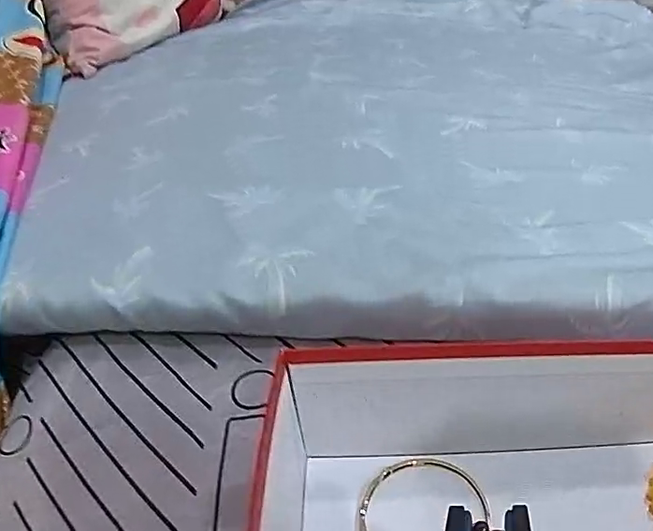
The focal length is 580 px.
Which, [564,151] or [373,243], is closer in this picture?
[373,243]

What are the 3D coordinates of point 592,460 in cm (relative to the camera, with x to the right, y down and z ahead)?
(11.8, 8.7, 22.8)

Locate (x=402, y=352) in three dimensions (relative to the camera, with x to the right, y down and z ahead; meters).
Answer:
(0.029, 0.033, 0.215)

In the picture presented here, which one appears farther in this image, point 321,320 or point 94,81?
point 94,81

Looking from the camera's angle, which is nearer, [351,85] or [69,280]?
[69,280]

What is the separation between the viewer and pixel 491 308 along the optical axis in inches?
10.90

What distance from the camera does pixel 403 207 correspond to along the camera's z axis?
0.35 meters

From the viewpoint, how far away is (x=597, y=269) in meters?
0.29

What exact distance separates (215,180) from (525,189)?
0.21m

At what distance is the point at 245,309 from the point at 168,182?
15.3 cm

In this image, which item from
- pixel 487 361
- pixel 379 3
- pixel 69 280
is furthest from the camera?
pixel 379 3

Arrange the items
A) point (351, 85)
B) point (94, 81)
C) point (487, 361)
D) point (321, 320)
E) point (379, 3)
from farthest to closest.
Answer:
1. point (379, 3)
2. point (94, 81)
3. point (351, 85)
4. point (321, 320)
5. point (487, 361)

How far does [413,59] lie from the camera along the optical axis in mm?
632

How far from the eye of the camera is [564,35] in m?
0.76

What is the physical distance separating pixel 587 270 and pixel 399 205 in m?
0.12

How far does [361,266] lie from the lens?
304mm

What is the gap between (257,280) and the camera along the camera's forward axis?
0.30 metres

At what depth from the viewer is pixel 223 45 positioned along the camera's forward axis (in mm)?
722

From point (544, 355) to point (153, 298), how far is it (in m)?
0.20

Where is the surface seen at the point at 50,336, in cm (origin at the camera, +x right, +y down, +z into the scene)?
(-17.8, 3.5, 33.5)

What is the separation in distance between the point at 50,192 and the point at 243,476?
0.29 m

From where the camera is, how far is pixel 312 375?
0.723 ft

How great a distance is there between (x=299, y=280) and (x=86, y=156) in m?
0.27
